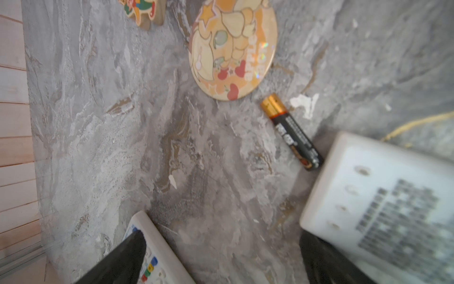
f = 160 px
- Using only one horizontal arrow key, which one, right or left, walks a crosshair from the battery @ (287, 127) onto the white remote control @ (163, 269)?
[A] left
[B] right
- A
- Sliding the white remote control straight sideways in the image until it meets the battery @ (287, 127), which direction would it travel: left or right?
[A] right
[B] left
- A
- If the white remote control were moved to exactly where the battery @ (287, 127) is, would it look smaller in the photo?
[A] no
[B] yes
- A
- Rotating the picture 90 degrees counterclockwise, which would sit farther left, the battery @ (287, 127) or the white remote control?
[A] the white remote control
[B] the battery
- B
